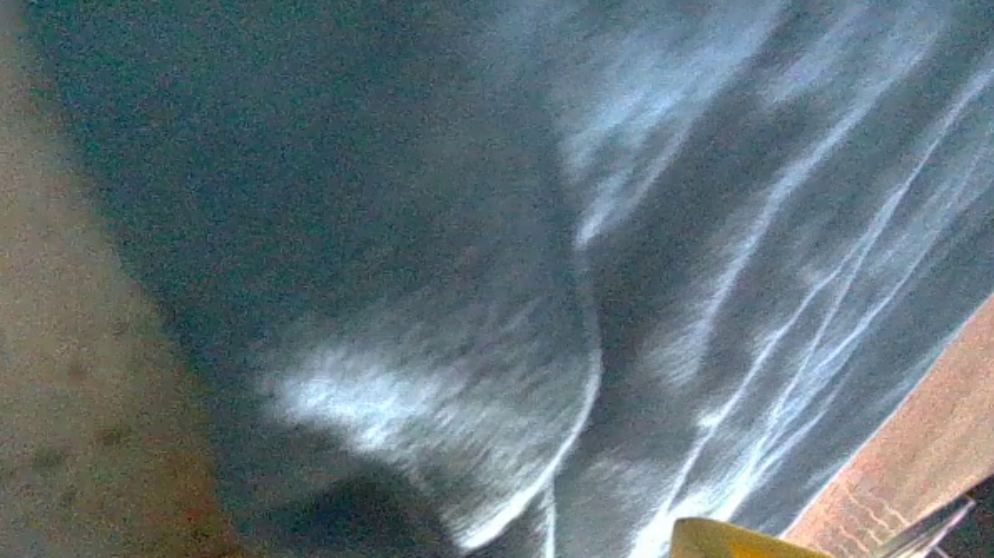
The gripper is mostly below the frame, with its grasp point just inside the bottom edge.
### Tell me how the hand must move, in its own frame, to be at the fabric at (548, 234).
right: 0.002 m; up: 0.047 m; forward: 0.001 m

